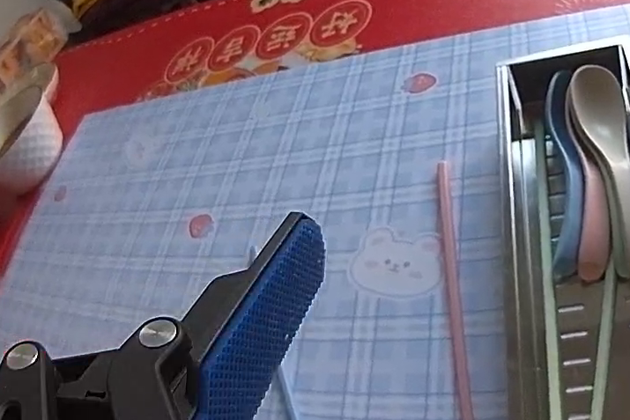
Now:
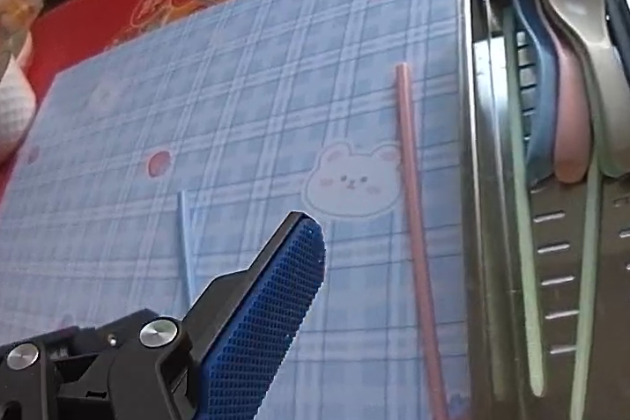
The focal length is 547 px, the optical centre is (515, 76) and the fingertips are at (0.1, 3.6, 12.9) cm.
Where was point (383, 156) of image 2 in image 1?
[424, 245]
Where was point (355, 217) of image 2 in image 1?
[398, 296]
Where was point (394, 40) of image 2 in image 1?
[434, 138]
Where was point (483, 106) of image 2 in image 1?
[518, 206]
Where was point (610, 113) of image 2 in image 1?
[627, 224]
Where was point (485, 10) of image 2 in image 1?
[518, 117]
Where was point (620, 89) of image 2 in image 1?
out of view
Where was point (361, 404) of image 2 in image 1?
out of view
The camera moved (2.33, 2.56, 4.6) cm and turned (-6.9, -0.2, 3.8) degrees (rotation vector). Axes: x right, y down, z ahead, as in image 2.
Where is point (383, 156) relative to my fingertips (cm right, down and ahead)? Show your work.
In image 1: (424, 245)
Lens distortion: small
Corrected for the turn = (424, 245) rotated by (6.9, 0.2, -3.8) degrees = (438, 180)
Shift in x = 438 - 383 = 55 px
Pixels from centre = 438 - 515 = -77 px
Depth = (focal length * move right - pixels from centre * move ahead) / shift = (547 * 2.33 - (-77) * 4.6) / 55 = (1274.51 - (-354.2)) / 55 = 1628.71 / 55 = 29.6 cm
Right of the camera ~ -7.3 cm
Down from the camera ~ 4.4 cm
Offset = (right, down, depth) - fingertips = (-7.3, 4.4, 29.6) - (0.1, 3.6, 12.9) = (-7.4, 0.8, 16.7) cm
Is that point where the fingertips would close? no
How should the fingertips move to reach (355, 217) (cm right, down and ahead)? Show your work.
In image 1: (398, 296)
Lens distortion: significant, but it mostly cancels in the depth
Corrected for the turn = (398, 296) rotated by (6.9, 0.2, -3.8) degrees = (417, 229)
Shift in x = 417 - 355 = 62 px
Pixels from centre = 417 - 515 = -98 px
Depth = (focal length * move right - pixels from centre * move ahead) / shift = (547 * 2.33 - (-98) * 4.6) / 62 = (1274.51 - (-450.8)) / 62 = 1725.31 / 62 = 27.8 cm
Right of the camera ~ -8.5 cm
Down from the camera ~ 7.5 cm
Offset = (right, down, depth) - fingertips = (-8.5, 7.5, 27.8) - (0.1, 3.6, 12.9) = (-8.6, 3.9, 14.9) cm
Is that point where the fingertips would close? no
